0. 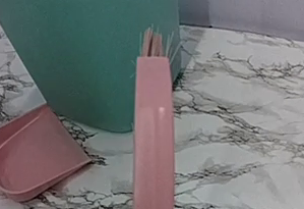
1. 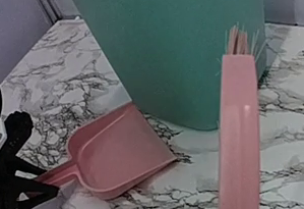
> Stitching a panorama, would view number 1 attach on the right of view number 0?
no
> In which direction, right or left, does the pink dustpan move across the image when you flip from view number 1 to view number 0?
left
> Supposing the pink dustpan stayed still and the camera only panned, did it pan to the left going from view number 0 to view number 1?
yes
